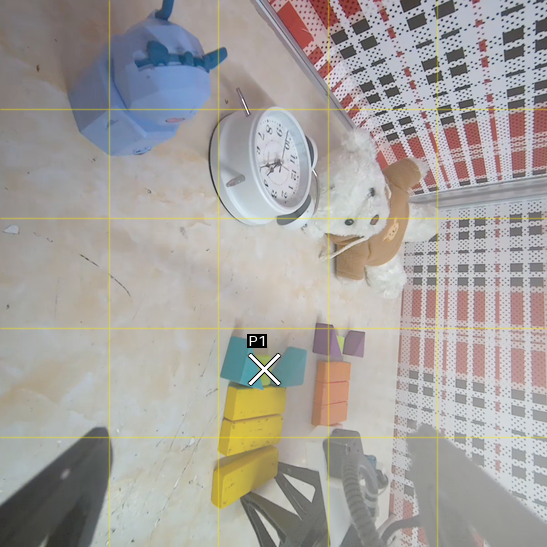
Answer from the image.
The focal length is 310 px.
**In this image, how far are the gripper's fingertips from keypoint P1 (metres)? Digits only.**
0.262

